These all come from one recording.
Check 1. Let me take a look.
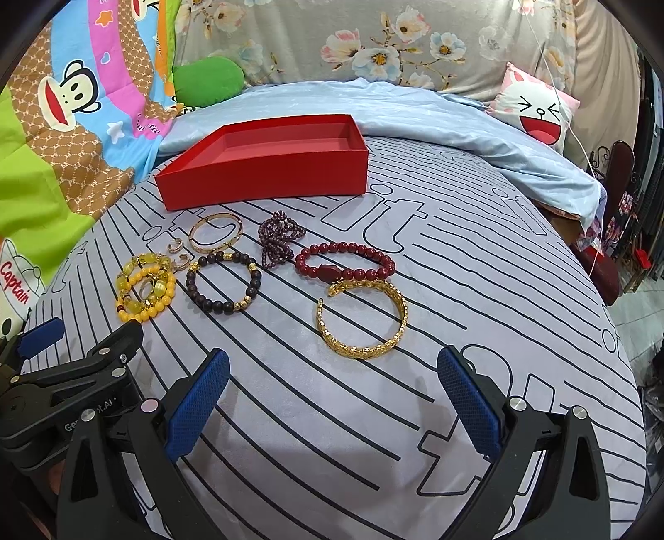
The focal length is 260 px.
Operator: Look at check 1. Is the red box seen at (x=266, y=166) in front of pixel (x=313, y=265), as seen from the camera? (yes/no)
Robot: no
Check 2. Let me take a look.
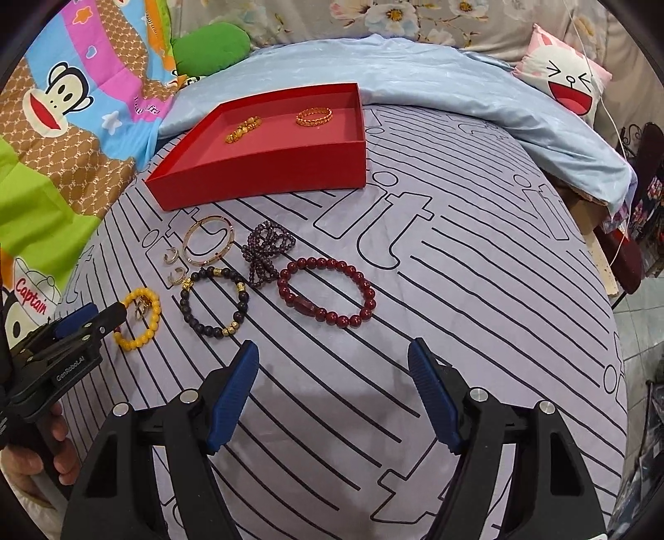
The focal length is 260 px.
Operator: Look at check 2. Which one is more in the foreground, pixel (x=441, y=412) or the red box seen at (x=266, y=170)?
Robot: pixel (x=441, y=412)
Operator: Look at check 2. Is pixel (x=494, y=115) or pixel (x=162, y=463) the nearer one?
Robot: pixel (x=162, y=463)
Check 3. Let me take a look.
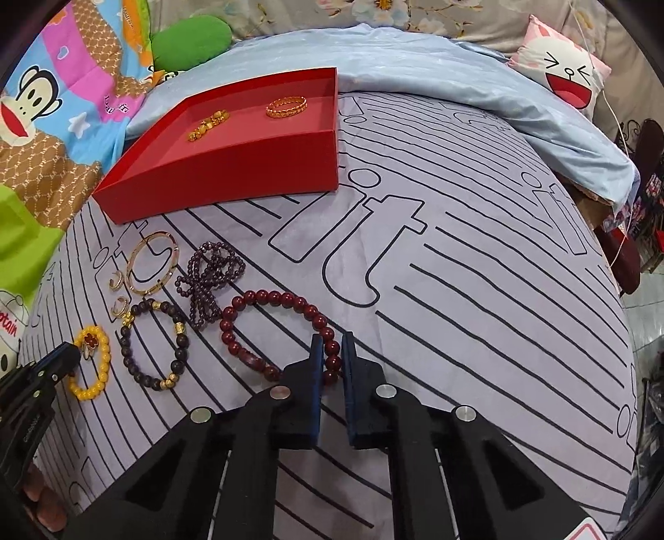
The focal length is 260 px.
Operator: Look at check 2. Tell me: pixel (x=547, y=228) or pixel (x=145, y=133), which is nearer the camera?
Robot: pixel (x=547, y=228)
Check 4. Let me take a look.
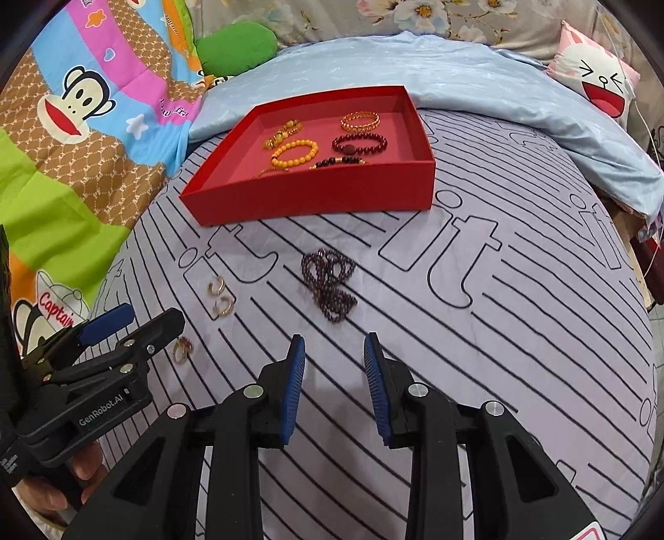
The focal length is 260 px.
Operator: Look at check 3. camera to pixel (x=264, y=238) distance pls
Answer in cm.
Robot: 17.0
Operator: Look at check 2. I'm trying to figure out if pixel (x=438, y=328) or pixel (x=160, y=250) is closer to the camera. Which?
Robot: pixel (x=438, y=328)
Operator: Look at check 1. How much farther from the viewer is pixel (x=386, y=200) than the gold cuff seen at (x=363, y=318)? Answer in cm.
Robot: 10.1
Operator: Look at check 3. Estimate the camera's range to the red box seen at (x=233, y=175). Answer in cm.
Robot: 16.8
